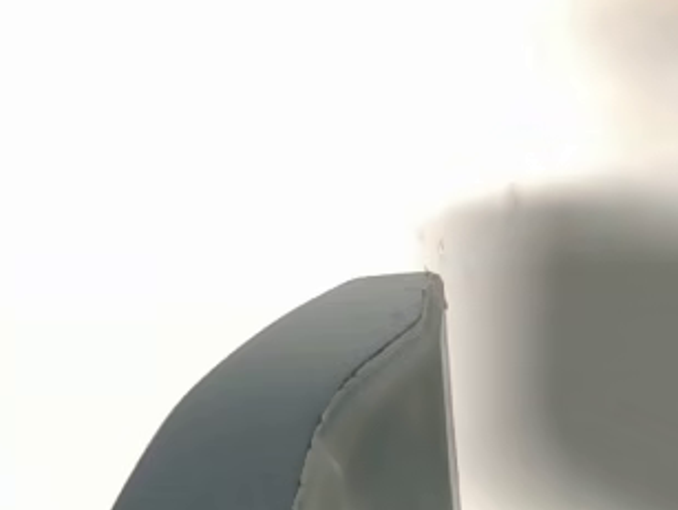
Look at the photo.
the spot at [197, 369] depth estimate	0.24 meters
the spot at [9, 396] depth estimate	0.26 meters
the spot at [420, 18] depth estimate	0.18 meters
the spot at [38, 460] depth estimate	0.27 meters
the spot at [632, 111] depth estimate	0.18 meters
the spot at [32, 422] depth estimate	0.26 meters
